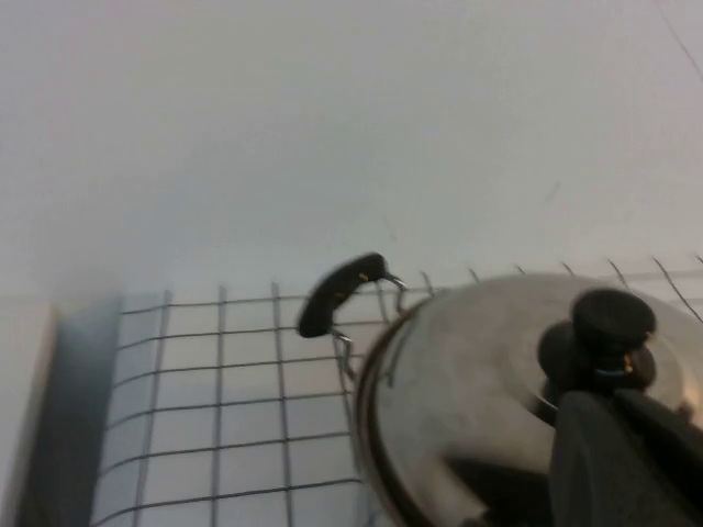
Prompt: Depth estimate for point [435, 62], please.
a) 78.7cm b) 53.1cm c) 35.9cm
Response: b

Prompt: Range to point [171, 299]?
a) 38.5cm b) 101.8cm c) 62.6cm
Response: c

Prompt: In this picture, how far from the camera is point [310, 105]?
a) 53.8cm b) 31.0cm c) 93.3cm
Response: a

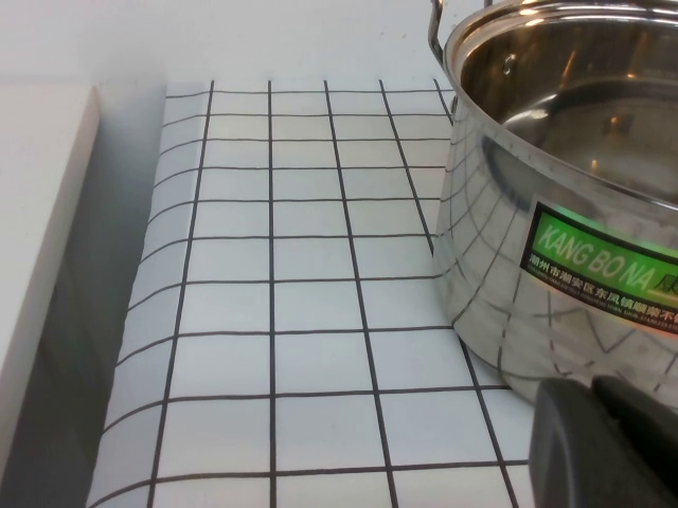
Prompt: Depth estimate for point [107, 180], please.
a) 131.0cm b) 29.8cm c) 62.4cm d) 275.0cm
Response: c

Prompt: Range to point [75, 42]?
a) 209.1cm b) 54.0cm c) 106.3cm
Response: b

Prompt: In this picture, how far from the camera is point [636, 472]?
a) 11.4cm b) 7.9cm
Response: b

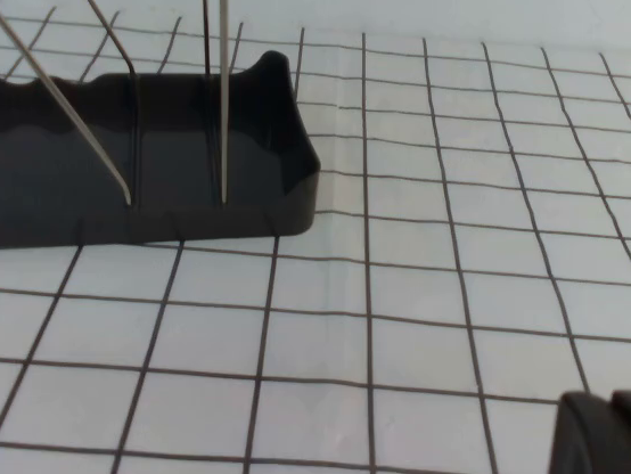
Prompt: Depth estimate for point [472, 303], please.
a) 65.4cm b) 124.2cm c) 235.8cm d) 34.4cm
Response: d

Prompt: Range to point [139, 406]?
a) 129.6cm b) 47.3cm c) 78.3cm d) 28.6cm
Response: d

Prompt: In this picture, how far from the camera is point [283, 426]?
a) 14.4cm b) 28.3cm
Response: b

